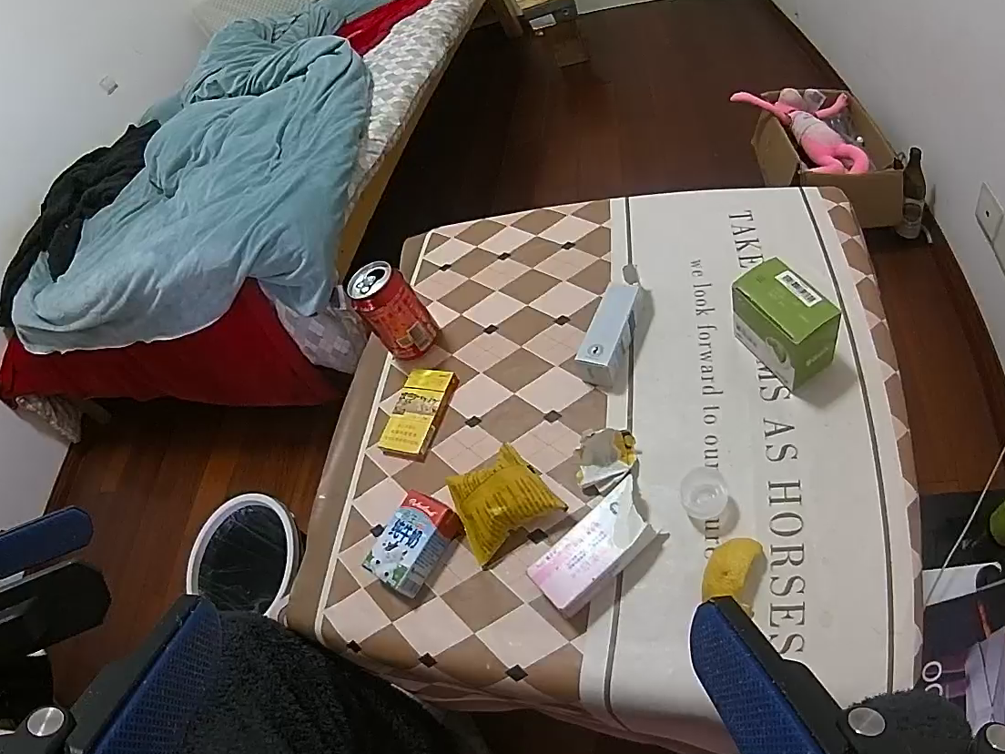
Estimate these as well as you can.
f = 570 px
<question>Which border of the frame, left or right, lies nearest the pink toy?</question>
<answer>right</answer>
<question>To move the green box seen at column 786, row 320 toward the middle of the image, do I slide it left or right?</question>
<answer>left</answer>
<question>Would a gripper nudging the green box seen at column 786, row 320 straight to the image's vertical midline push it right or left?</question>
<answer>left</answer>
